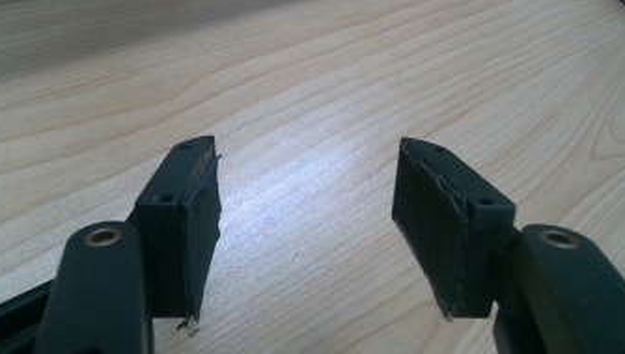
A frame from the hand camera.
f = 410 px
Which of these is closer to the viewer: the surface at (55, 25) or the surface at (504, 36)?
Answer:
the surface at (55, 25)
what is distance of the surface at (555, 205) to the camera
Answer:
20.0 cm
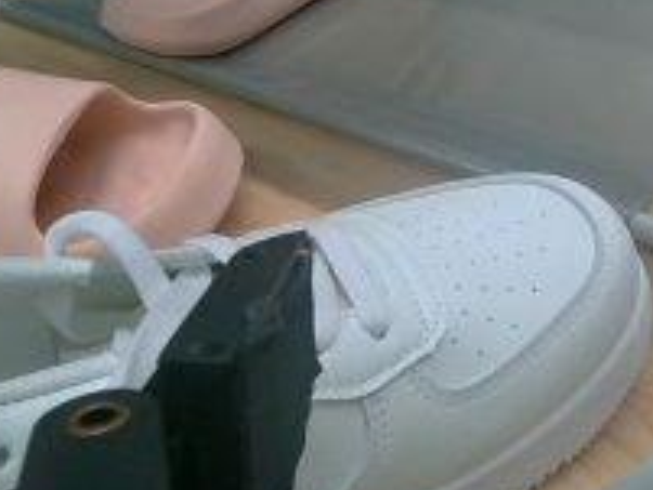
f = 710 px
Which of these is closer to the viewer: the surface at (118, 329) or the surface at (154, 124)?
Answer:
the surface at (118, 329)
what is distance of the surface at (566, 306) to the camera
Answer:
18.3 cm
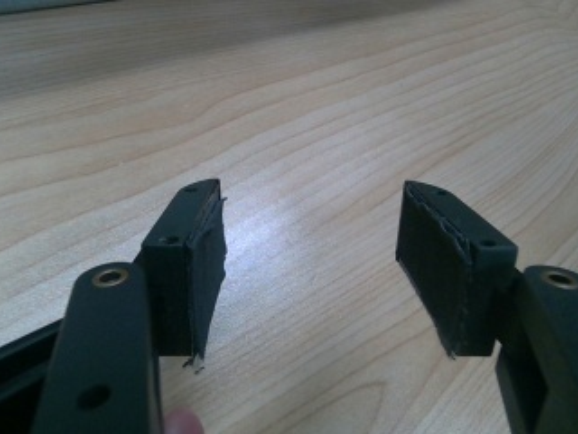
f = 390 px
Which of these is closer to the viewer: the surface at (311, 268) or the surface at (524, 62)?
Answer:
the surface at (311, 268)
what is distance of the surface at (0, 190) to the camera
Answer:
12.4 cm
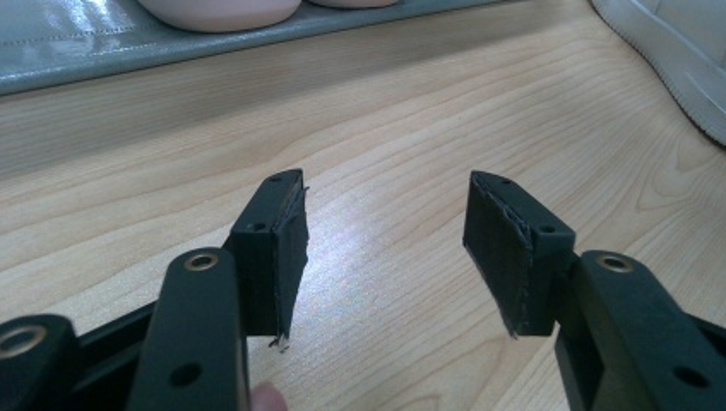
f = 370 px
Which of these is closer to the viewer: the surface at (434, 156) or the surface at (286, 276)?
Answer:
the surface at (286, 276)
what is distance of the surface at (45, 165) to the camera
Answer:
14.5 cm
